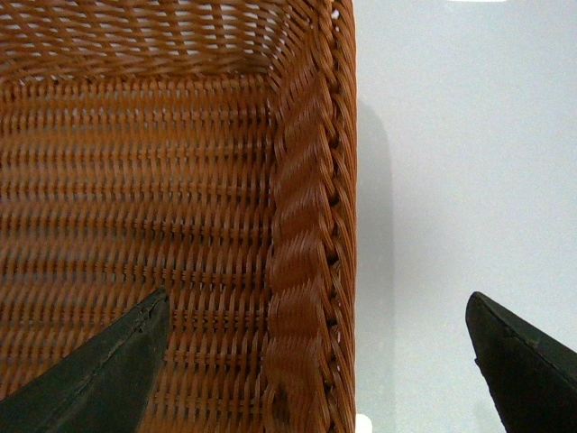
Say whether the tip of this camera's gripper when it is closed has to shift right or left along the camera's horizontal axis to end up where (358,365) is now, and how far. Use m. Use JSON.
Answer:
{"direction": "right", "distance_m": 0.030}

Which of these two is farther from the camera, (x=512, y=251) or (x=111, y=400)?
(x=512, y=251)

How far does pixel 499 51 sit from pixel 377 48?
8.5 cm

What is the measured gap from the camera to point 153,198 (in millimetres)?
204

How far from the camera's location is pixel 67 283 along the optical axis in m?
0.192

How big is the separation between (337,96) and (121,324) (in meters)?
0.113

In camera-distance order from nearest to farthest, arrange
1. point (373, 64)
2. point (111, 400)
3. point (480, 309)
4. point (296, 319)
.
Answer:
point (111, 400)
point (480, 309)
point (296, 319)
point (373, 64)

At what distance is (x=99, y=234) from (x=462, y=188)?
0.216 meters

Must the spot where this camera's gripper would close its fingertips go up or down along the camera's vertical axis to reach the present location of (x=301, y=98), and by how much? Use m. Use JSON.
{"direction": "up", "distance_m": 0.083}

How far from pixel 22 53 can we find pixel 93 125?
5.5 centimetres

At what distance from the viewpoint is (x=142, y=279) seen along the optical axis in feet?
0.637

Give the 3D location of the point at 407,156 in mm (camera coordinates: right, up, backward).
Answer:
(75, 40, -225)

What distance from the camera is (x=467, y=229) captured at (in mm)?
215

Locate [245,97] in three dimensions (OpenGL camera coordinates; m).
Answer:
(-0.026, 0.075, -0.220)

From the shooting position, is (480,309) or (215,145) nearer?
(480,309)

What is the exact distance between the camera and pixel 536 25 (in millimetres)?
253

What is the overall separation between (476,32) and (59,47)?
270mm

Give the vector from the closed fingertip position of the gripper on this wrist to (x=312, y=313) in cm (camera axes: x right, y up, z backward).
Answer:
(0.1, -1.3, -3.6)

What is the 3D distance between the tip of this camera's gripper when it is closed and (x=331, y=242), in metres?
0.036

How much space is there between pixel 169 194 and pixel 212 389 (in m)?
0.107

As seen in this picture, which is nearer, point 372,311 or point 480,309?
point 480,309

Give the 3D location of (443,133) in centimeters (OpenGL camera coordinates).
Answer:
(9.9, 5.6, -22.9)

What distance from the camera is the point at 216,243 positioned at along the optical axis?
198 mm

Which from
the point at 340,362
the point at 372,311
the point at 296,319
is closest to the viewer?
the point at 340,362

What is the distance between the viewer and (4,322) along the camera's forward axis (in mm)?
187

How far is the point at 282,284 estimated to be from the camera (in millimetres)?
175

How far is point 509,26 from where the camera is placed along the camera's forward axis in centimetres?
25.2
